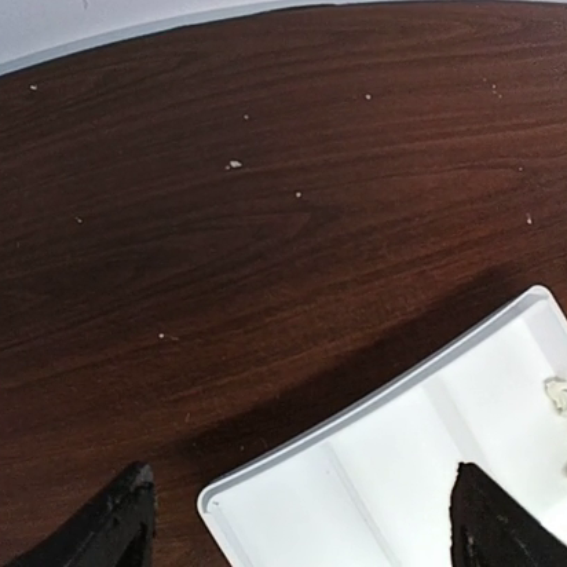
Relative to my fingers, the white plastic tray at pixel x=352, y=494 is on my right.
In camera coordinates, the white plastic tray has a depth of 27 cm.
